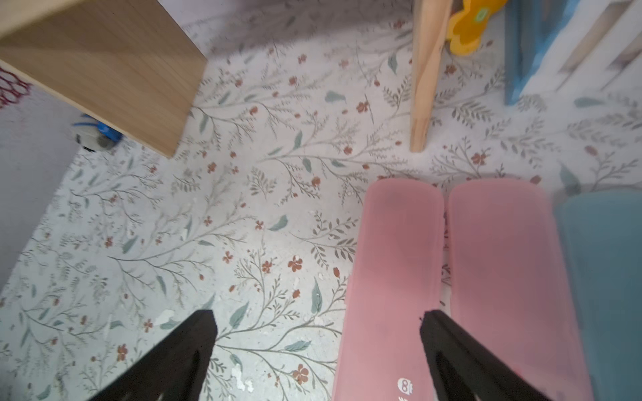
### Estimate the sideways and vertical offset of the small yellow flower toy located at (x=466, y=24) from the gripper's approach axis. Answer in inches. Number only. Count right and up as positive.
(+6.3, +5.3)

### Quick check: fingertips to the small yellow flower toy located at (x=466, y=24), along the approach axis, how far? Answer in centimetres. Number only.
23.7

